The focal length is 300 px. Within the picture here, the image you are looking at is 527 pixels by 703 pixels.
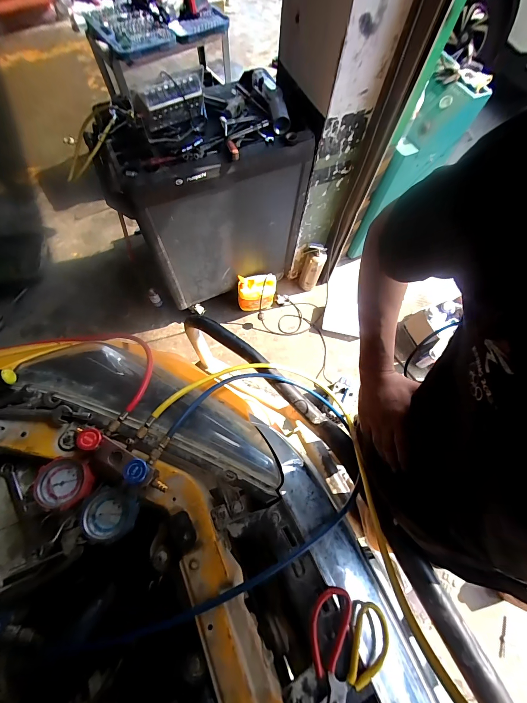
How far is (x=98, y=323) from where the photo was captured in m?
1.586

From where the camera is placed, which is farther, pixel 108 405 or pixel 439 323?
pixel 439 323

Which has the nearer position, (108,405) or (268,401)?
(108,405)

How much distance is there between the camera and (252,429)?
1.987 ft

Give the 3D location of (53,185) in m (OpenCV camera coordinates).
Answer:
(-1.020, -0.808, 1.448)

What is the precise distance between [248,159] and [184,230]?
320mm

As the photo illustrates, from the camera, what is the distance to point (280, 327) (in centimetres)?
162.3

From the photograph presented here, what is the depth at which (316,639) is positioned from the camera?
424 mm

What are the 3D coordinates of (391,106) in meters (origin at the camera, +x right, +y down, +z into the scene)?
(0.319, -0.610, 0.742)

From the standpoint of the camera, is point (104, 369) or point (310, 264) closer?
point (104, 369)

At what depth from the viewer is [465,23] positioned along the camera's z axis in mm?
953

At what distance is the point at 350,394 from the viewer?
1366mm

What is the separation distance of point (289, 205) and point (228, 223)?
0.253 metres

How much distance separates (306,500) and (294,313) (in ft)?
3.986

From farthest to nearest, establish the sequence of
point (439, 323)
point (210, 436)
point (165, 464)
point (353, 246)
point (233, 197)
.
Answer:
point (353, 246) > point (439, 323) > point (233, 197) > point (210, 436) > point (165, 464)

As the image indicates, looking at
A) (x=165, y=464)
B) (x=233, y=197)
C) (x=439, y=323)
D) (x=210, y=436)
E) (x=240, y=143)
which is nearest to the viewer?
(x=165, y=464)

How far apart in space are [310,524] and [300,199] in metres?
1.079

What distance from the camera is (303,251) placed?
141.3cm

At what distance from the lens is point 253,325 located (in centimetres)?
162.7

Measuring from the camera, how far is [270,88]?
0.676 meters

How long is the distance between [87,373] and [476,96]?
118.0cm

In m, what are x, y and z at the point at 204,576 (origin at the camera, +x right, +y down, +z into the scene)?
(-0.086, 0.324, 0.429)

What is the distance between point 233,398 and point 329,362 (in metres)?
1.012
